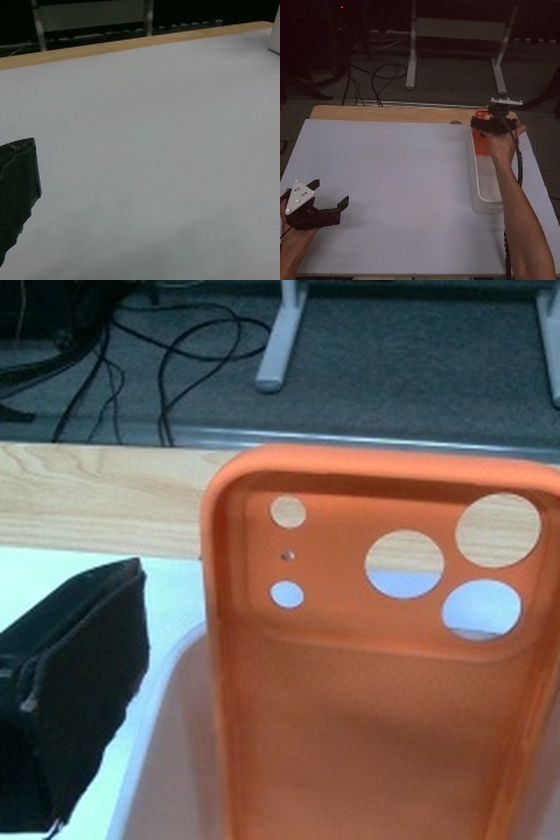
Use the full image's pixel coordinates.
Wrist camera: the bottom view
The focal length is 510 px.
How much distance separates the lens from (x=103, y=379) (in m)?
1.40

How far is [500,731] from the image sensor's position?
0.12 m

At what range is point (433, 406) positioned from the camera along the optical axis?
1.24 meters

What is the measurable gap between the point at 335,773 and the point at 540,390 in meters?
1.37

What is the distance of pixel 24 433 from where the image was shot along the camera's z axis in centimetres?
128.5

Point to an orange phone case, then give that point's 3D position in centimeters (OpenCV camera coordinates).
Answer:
[379,700], at (2.4, 3.4, 12.0)

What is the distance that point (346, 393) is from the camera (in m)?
1.29

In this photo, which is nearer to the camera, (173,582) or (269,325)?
(173,582)

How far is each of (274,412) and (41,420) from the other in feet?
1.96

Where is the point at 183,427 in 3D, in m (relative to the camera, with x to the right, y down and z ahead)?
(-0.236, -0.326, 1.268)

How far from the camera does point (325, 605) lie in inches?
4.38

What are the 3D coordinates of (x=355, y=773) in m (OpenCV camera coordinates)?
(0.020, 0.055, 0.131)

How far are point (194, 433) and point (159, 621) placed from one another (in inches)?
42.77

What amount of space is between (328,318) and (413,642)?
61.23 inches

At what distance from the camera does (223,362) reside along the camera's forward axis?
4.603 feet

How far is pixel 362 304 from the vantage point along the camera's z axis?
4.947ft

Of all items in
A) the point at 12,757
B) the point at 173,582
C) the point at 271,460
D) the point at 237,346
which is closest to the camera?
the point at 12,757

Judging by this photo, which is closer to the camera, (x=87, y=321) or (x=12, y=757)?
(x=12, y=757)
